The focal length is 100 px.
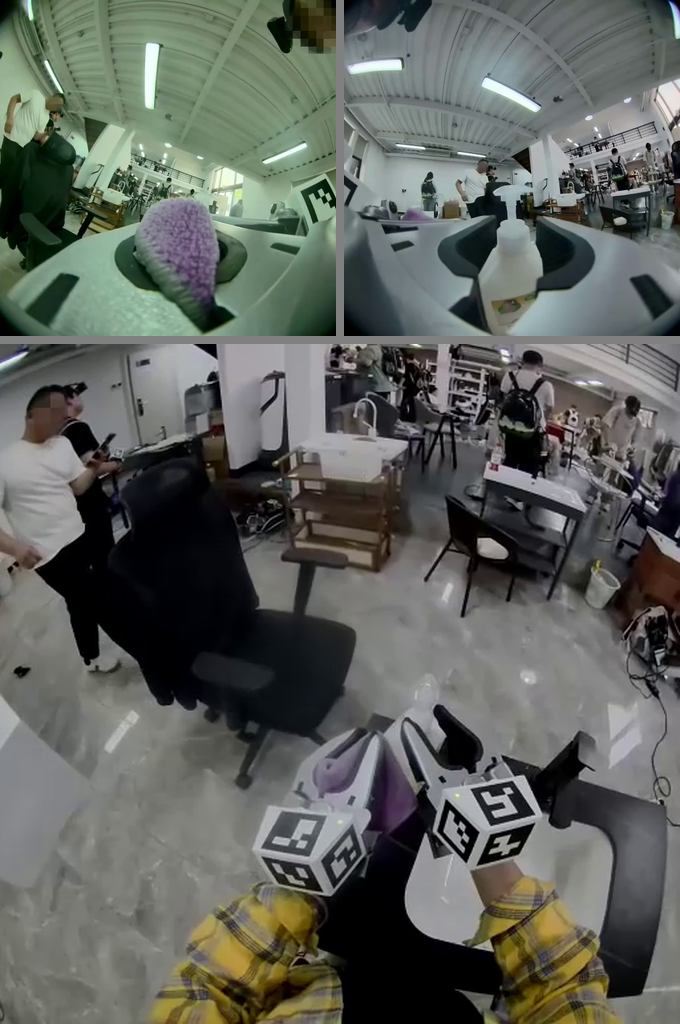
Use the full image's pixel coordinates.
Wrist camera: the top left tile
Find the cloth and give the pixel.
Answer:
(182, 246)

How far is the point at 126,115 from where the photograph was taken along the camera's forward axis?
112.82 inches

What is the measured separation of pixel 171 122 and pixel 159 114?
0.39 metres

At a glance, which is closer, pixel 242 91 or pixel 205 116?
pixel 242 91

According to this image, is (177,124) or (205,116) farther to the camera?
(177,124)

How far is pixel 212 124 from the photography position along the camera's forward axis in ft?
6.98

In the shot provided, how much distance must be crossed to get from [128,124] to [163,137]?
1204 millimetres

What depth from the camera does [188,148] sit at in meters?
3.03

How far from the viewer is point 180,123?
8.212 feet

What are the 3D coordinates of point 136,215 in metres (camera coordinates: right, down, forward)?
(-1.016, 1.526, 2.974)

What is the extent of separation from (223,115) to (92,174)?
391.0 centimetres

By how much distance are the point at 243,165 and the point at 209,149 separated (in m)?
1.56

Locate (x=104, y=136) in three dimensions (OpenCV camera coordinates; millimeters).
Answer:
(-2130, -1028, 2952)

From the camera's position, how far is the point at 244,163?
9.731ft

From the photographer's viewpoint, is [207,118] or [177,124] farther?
[177,124]

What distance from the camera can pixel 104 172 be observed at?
2.34 meters

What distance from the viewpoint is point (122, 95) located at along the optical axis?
2146 millimetres

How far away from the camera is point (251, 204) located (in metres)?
3.48
